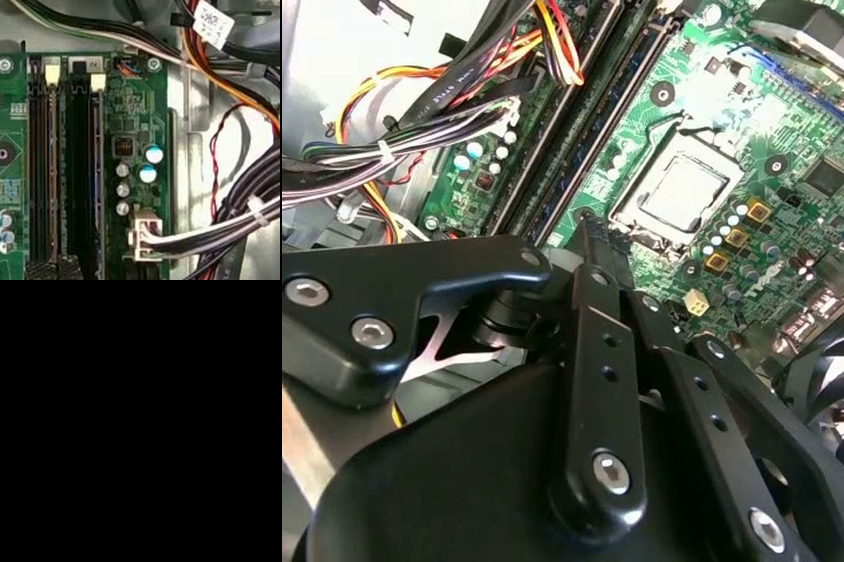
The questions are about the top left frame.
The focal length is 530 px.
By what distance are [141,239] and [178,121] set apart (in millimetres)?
65

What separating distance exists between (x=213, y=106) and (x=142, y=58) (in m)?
0.047

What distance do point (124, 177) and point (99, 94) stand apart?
49 millimetres

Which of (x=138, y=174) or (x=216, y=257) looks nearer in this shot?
(x=216, y=257)

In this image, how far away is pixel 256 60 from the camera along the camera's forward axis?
195 millimetres

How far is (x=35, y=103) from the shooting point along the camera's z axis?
0.252 m

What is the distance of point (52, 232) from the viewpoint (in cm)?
25.7

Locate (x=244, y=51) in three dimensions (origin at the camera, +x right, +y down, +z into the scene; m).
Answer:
(0.035, -0.031, 0.192)

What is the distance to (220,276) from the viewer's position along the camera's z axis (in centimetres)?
21.7

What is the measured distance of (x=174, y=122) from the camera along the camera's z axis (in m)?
0.275

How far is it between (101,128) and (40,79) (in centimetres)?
4.1

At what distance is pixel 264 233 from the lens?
0.970 ft

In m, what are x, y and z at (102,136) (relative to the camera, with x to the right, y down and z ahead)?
(-0.017, -0.002, 0.237)

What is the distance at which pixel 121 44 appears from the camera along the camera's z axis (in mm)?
260

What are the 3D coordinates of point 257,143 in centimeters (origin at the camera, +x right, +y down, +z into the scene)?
(5.8, 0.1, 29.1)

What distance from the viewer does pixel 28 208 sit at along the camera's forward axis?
259 mm

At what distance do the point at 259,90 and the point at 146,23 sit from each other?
0.066 m

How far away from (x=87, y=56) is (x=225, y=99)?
0.244 ft

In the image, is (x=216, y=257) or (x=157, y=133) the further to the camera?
(x=157, y=133)

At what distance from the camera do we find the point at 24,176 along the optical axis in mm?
258
